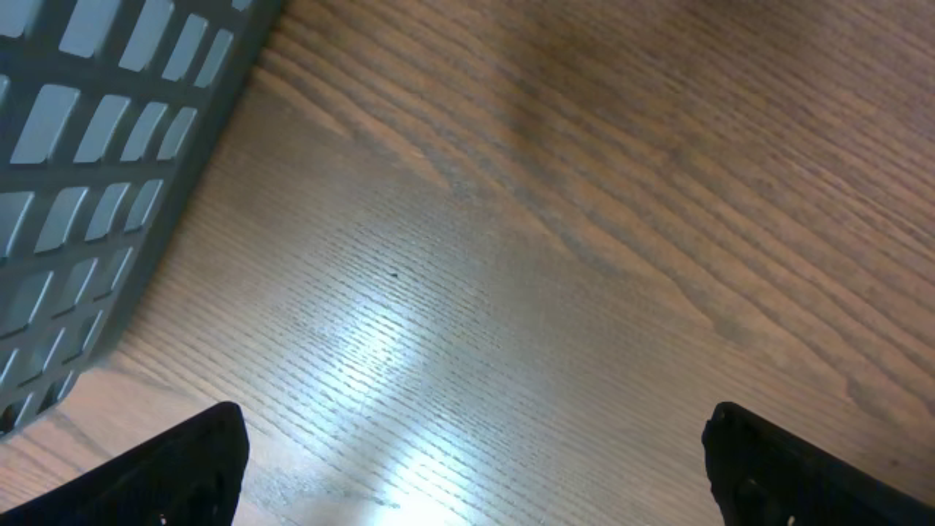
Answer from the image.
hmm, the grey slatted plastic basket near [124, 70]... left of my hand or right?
Left
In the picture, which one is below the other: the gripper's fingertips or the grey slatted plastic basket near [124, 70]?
The gripper's fingertips
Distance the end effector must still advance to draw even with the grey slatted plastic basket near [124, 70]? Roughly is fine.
10 centimeters
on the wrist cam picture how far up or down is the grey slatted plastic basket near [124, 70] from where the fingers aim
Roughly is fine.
Up 6 centimeters
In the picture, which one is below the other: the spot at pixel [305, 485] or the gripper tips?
The spot at pixel [305, 485]
